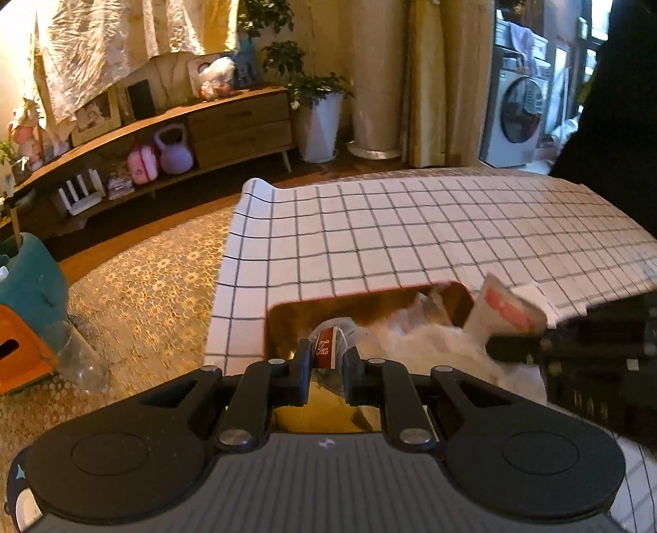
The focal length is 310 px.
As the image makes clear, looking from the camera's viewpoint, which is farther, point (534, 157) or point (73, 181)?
point (534, 157)

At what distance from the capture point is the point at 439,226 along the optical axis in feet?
1.440

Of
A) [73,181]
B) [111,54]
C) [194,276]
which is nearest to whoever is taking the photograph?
[194,276]

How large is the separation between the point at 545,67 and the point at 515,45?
1.332ft

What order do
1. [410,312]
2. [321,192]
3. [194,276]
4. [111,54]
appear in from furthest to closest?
[111,54], [321,192], [194,276], [410,312]

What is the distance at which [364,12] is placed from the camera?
1.140 metres

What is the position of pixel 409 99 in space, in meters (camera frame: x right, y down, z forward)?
(0.443, -0.938, 1.419)

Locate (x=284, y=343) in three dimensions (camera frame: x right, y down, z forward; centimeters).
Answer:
(-4.0, 6.6, 28.5)

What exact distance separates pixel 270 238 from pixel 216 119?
1.184 meters

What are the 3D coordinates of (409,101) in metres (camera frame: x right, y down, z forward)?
(0.445, -0.928, 1.434)

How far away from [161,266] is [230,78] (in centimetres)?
134.6

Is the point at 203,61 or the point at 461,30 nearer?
the point at 461,30

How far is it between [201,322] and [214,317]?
25 millimetres

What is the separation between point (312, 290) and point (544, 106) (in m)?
2.284

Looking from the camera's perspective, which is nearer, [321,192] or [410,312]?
[410,312]

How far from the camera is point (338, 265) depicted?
0.387 metres

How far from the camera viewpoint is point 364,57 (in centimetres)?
132.9

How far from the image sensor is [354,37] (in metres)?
1.290

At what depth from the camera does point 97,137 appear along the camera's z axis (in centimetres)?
122.5

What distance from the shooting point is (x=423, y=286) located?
10.73 inches

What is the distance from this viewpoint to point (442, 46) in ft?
3.839

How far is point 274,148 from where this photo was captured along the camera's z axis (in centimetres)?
150.8

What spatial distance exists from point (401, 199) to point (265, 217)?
225mm
